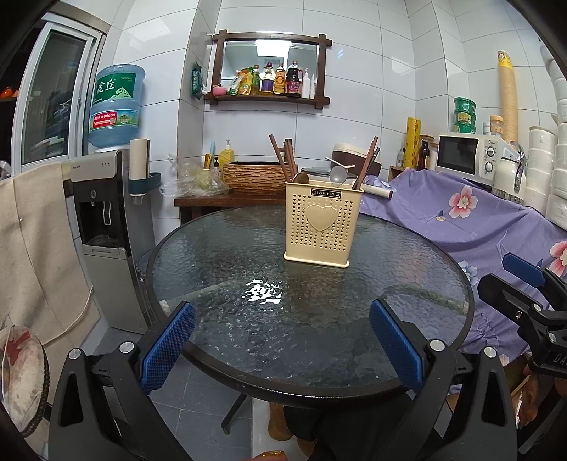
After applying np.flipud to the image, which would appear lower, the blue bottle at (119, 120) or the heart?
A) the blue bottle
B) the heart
A
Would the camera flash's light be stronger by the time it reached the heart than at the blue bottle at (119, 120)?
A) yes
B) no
A
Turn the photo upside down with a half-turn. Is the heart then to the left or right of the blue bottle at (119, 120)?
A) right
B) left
B
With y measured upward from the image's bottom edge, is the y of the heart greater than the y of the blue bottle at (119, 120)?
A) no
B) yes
A
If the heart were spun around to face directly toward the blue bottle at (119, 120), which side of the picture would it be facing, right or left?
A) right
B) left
B
